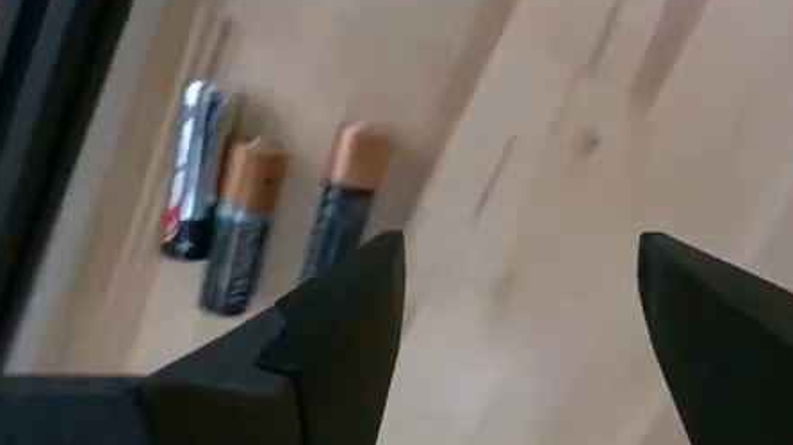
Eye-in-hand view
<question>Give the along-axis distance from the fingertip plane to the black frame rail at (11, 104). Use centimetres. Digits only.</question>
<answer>5.0</answer>
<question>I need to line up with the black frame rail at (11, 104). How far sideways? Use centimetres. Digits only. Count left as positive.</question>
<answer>13.3</answer>
